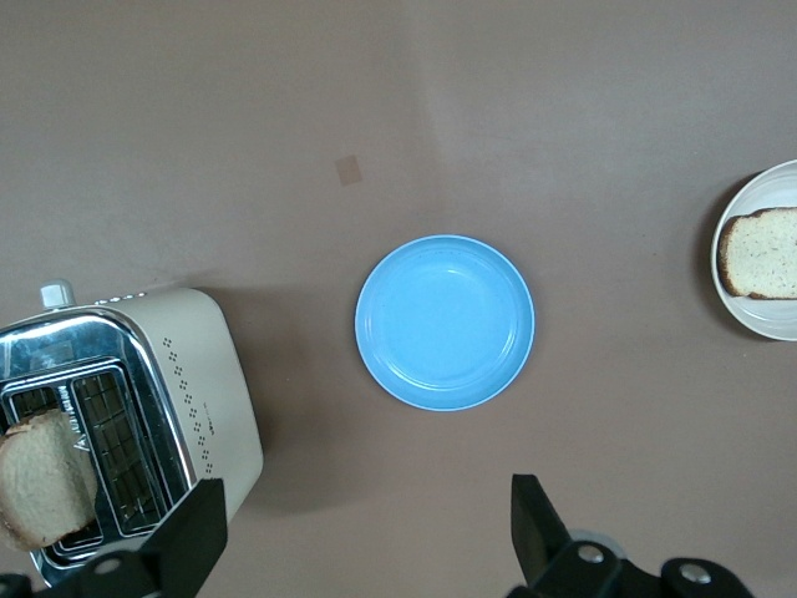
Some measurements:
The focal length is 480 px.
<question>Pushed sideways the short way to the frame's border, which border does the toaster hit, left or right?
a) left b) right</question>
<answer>a</answer>
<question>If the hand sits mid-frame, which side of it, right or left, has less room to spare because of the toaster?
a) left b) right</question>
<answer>a</answer>
